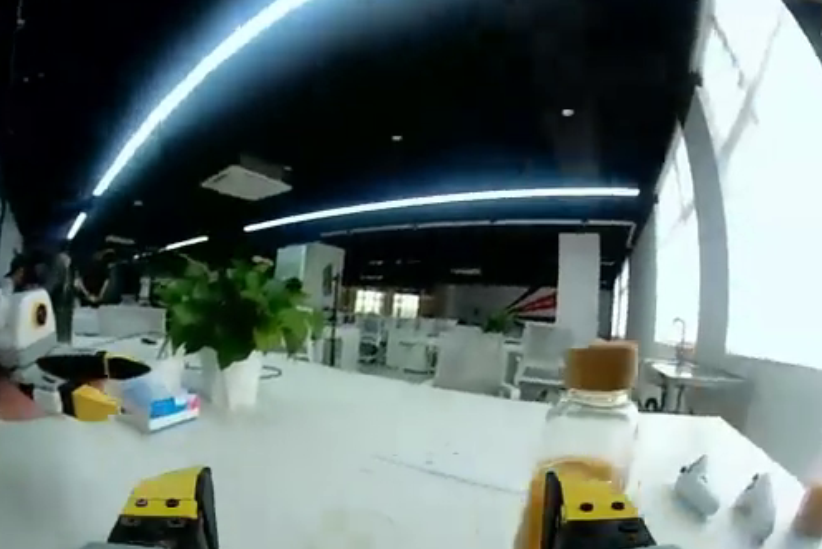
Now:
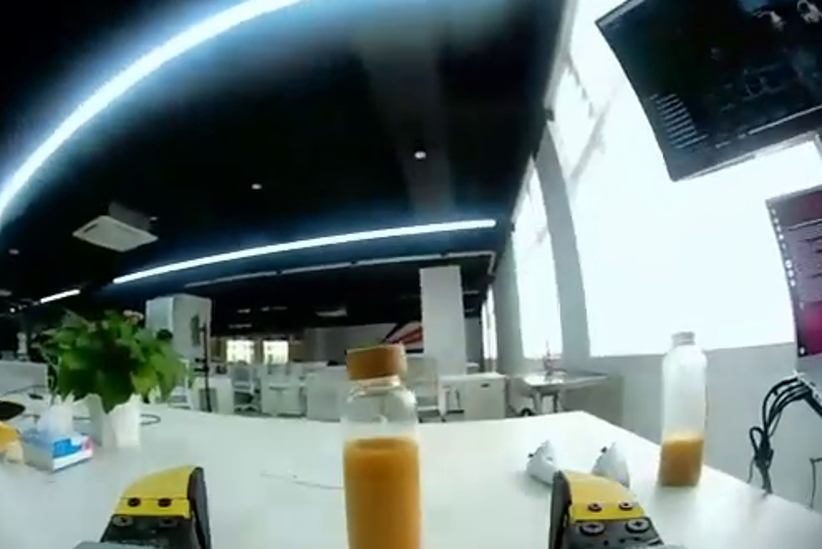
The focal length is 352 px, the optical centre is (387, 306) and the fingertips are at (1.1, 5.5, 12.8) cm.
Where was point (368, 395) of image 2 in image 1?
[587, 411]
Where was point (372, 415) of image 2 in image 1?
[588, 433]
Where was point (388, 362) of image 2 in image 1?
[618, 374]
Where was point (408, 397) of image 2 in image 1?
[632, 418]
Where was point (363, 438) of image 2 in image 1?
[572, 456]
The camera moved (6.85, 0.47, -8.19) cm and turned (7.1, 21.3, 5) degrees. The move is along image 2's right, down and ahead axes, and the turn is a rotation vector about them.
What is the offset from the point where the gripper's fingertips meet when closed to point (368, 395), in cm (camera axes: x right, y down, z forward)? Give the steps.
Match in image 1: (587, 411)
Lens distortion: too large to triangulate
Estimated depth ≈ 27.8 cm
Right of the camera ≈ -1.6 cm
Down from the camera ≈ 7.2 cm
Offset = (right, down, depth) - fingertips = (-1.6, 7.2, 27.8) - (1.1, 5.5, 12.8) = (-2.7, 1.7, 15.0) cm
Is that point where the fingertips would close? no
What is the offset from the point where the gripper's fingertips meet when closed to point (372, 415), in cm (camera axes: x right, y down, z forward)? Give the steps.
Match in image 1: (588, 433)
Lens distortion: too large to triangulate
Estimated depth ≈ 27.2 cm
Right of the camera ≈ -1.3 cm
Down from the camera ≈ 8.7 cm
Offset = (right, down, depth) - fingertips = (-1.3, 8.7, 27.2) - (1.1, 5.5, 12.8) = (-2.4, 3.2, 14.4) cm
Is that point where the fingertips would close? no
